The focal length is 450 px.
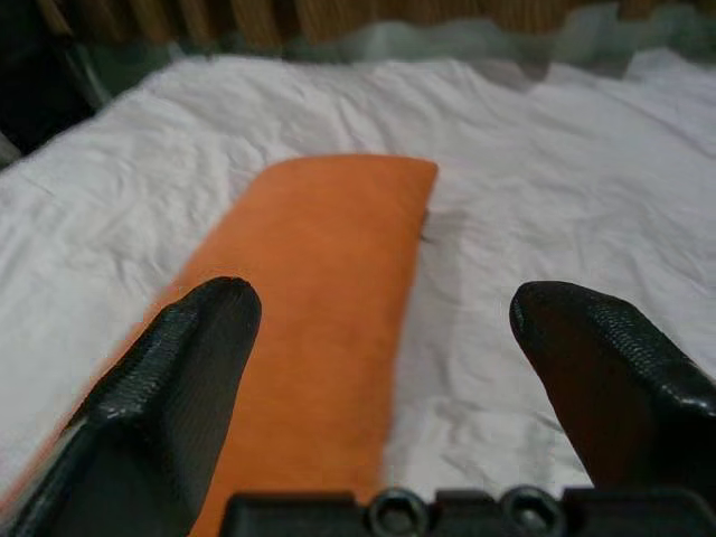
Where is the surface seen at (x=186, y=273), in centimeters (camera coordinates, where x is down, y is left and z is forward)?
(0.7, 14.2, 37.6)

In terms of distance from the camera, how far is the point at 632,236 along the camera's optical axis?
47.9cm

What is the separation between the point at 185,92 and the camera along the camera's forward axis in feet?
3.06

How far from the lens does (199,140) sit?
761mm

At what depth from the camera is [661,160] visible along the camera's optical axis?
0.57 metres

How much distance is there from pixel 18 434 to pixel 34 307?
167 millimetres

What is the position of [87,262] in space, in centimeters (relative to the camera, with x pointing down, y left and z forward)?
(-0.4, 32.7, 54.7)

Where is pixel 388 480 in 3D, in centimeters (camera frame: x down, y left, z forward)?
(12.7, -1.8, 26.8)

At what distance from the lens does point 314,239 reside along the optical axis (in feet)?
1.23

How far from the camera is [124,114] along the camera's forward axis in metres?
0.90

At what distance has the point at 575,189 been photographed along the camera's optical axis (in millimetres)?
555

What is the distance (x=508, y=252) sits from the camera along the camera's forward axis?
1.611 feet

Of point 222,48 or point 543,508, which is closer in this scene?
point 543,508

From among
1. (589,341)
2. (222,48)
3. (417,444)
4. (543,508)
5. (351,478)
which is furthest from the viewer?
(222,48)

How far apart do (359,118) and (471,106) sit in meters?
0.19

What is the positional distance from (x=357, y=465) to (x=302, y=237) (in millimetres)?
190

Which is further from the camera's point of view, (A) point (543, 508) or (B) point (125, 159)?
(B) point (125, 159)

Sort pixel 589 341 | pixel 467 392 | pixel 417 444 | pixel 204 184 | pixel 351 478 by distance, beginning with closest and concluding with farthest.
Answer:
1. pixel 589 341
2. pixel 351 478
3. pixel 417 444
4. pixel 467 392
5. pixel 204 184

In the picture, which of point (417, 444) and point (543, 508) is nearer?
point (543, 508)

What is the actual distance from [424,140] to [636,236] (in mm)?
328

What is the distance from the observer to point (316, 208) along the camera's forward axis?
412 mm

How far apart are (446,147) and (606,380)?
63.6cm

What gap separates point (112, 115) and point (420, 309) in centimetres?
79.3
